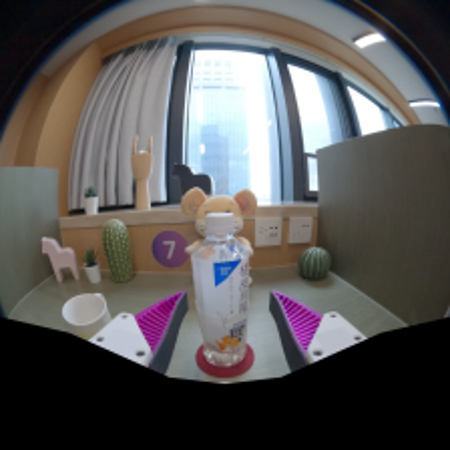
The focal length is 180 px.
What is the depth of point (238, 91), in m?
1.03
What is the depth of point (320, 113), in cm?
110.3
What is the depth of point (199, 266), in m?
0.17
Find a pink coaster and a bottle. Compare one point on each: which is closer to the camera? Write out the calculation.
Pink coaster: at (242, 368), depth ≈ 18.4 cm
Bottle: at (221, 264), depth ≈ 15.8 cm
Comparison: 15.8 < 18.4
Closer to the camera: bottle
